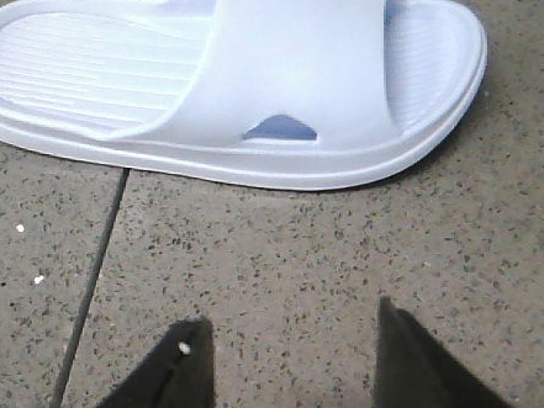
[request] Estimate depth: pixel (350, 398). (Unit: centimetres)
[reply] 22.2 centimetres
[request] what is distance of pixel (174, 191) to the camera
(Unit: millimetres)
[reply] 273 millimetres
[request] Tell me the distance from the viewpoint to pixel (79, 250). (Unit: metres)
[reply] 0.259 metres
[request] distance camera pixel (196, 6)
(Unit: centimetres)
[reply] 29.4 centimetres
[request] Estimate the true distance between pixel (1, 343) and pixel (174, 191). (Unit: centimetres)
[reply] 9.1 centimetres
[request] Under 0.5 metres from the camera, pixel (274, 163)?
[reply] Yes
